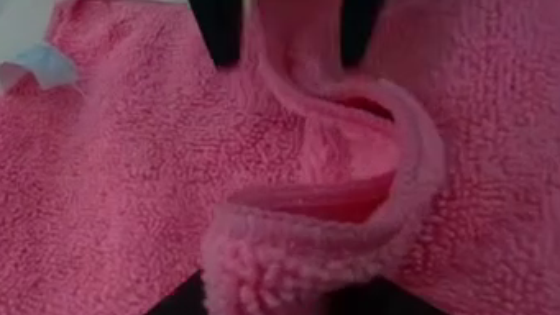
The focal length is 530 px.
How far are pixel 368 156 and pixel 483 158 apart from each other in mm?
27

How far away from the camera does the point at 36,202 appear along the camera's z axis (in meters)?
0.166

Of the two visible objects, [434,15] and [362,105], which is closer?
[362,105]

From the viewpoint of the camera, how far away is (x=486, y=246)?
0.120 m

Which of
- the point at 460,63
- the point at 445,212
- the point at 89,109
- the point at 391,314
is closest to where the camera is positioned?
the point at 391,314

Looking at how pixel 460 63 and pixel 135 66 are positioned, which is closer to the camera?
pixel 460 63

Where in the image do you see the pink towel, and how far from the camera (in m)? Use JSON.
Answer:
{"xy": [125, 214], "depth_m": 0.156}

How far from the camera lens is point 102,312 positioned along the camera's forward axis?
139 mm

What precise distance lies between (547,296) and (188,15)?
0.499ft

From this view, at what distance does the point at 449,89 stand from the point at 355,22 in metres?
0.031

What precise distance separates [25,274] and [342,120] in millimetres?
102

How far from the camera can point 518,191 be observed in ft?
0.418

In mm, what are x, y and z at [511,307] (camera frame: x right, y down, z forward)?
(49, 32, 114)

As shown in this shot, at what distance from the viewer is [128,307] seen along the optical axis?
138 mm

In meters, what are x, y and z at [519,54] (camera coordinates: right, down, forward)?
(0.063, -0.027, 0.148)

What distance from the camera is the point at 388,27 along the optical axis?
0.158 metres

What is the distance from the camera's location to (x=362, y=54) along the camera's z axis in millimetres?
140

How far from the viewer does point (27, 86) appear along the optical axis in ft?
0.618

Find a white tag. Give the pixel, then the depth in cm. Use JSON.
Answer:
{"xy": [35, 66], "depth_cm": 18.5}
